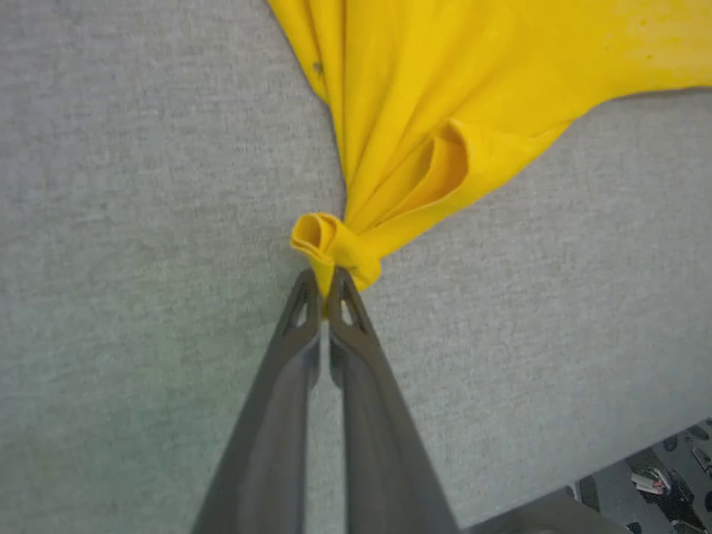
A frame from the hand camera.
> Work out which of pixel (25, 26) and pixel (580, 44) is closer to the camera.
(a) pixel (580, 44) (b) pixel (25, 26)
b
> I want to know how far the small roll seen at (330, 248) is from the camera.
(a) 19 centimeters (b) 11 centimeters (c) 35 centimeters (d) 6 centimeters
b
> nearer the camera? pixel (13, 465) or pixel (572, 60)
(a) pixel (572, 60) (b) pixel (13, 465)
b
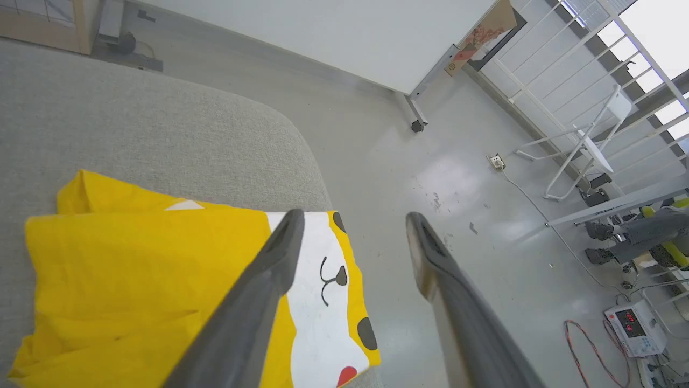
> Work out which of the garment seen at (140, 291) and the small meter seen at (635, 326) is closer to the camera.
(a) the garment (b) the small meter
a
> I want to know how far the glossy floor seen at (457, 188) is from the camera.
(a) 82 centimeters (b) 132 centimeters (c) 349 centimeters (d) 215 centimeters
b
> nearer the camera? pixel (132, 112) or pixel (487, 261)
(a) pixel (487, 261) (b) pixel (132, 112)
b
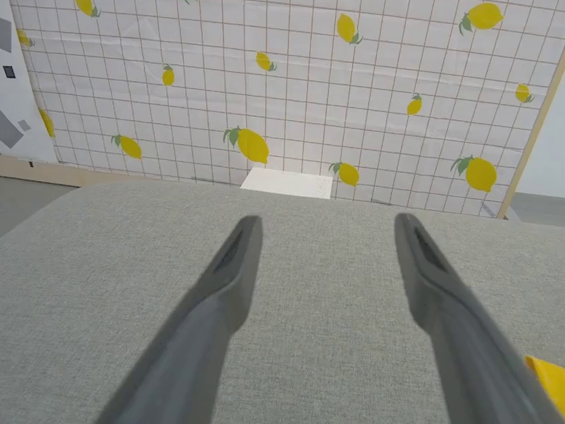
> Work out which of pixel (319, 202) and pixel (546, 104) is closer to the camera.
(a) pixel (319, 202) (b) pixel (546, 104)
a
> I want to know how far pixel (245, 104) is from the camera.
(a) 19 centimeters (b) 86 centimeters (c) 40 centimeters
b
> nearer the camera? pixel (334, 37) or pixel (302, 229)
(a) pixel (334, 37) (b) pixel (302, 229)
b
